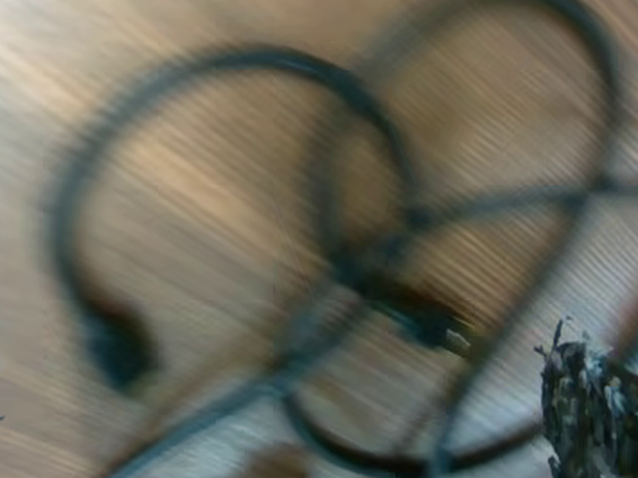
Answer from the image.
the small plug at (123, 353) lateral position vs fingertips: left 4.5cm
tool tip to the small plug at (123, 353) along axis: 6.2cm
